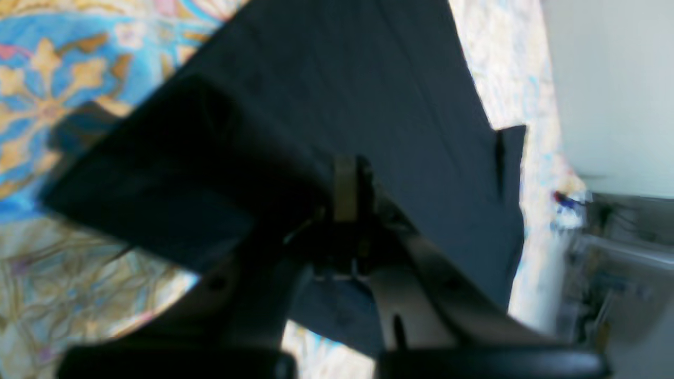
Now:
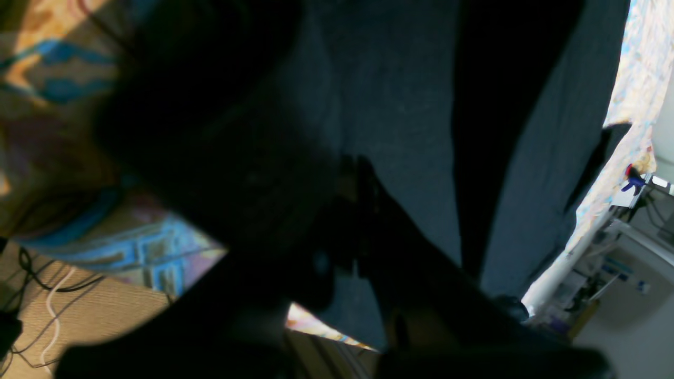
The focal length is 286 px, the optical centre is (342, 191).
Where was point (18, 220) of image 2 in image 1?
out of view
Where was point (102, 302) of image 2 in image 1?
out of view
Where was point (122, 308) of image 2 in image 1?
out of view
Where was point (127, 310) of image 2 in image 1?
out of view
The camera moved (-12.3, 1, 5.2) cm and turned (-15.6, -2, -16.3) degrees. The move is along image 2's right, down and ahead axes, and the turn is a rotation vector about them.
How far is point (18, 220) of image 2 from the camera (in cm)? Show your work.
Same point in image 1: out of view, so can't triangulate
Estimated depth ~ 6.8 cm
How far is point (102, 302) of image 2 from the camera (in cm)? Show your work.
Same point in image 1: out of view, so can't triangulate
Estimated depth ~ 85.6 cm
